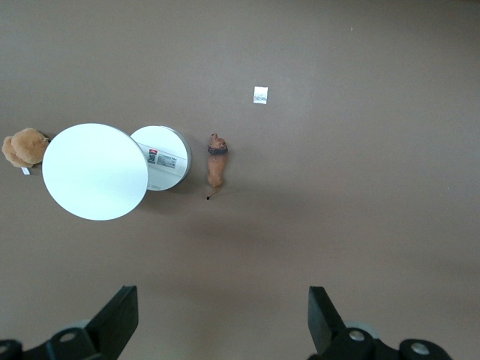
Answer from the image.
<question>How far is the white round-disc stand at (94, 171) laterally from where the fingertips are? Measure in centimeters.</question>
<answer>16.1 cm left</answer>
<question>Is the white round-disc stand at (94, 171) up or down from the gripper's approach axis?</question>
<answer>up</answer>
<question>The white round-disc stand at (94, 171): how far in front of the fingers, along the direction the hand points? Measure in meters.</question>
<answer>0.177 m</answer>
